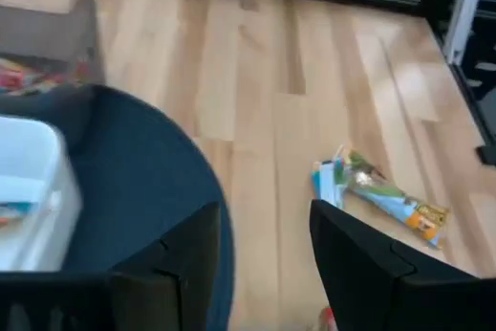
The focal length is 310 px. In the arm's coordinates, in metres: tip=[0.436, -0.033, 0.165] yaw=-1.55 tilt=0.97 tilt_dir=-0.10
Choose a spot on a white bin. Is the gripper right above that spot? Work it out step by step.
White bin: pixel (0, 163)
Where the gripper would land: (218, 306)
Error right in the picture ≈ -0.182 m
Error up in the picture ≈ 0.094 m
Picture right, in the arm's axes = (cos(yaw), sin(yaw)) = (cos(-1.55), sin(-1.55)) = (0.021, -1.000)
Picture up, in the arm's axes = (-sin(yaw), cos(yaw)) = (1.000, 0.021)
Move = error right × picture right + error up × picture up = -0.182 × (0.021, -1.000) + 0.094 × (1.000, 0.021) = (0.090, 0.184) m
New position = tip + move = (0.436, -0.033) + (0.090, 0.184) = (0.526, 0.151) m
Length of the move = √(0.090² + 0.184²) = 0.205 m
Lined up (within 0.02 m)? 0.205 ≥ 0.02, so no
